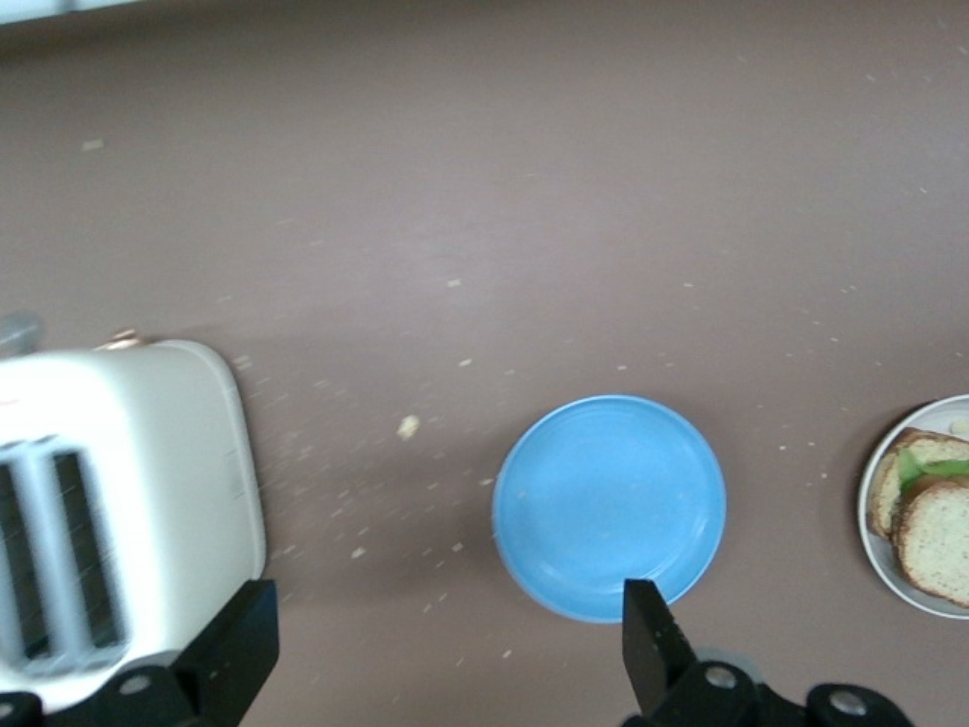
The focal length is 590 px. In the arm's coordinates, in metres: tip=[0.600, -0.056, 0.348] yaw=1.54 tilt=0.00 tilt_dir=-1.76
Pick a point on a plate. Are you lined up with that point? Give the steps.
Plate: at (610, 496)
Going straight down, the gripper lands at: (480, 405)
Error right in the picture ≈ 0.115 m
Error up in the picture ≈ -0.083 m
Picture right, in the arm's axes = (cos(yaw), sin(yaw)) = (cos(1.54), sin(1.54)) = (0.031, 1.000)
Picture up, in the arm's axes = (-sin(yaw), cos(yaw)) = (-1.000, 0.031)
Move = error right · picture right + error up · picture up = 0.115 · (0.031, 1.000) + (-0.083) · (-1.000, 0.031) = (0.087, 0.112) m
Goal = tip + move = (0.600, -0.056) + (0.087, 0.112) = (0.687, 0.056) m
Distance to move = √(0.087² + 0.112²) = 0.142 m
Lined up (within 0.02 m)? 0.142 ≥ 0.02, so no
